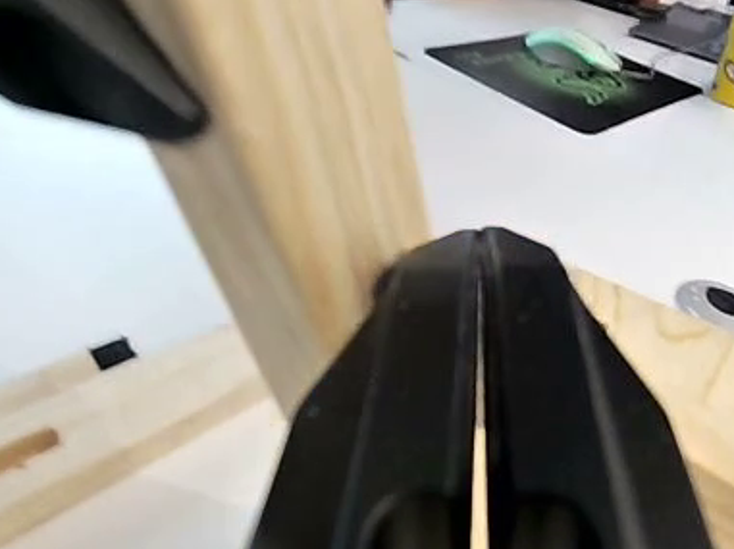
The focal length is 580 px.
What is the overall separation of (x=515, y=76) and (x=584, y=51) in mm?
103

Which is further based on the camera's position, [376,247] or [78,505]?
[78,505]

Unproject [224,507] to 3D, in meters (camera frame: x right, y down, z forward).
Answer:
(-0.051, 0.085, 0.236)

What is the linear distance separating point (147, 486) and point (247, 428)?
0.040 meters

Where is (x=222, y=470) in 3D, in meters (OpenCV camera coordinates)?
(-0.054, 0.075, 0.247)

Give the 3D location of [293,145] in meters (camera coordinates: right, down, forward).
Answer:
(-0.011, -0.019, 0.089)

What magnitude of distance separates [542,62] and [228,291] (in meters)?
0.680

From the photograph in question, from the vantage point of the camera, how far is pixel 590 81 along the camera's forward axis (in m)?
0.649

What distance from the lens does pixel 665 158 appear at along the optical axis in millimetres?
505

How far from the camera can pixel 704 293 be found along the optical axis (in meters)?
0.347

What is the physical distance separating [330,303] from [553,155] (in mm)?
439

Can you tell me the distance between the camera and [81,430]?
9.38 inches

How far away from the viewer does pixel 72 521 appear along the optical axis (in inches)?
9.12

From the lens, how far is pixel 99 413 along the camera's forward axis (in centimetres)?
24.4

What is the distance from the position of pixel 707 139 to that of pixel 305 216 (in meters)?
0.599

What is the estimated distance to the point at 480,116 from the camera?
0.544 m

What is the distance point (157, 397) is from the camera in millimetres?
249

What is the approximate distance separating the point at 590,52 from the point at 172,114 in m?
0.698

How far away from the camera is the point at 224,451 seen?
9.99 inches
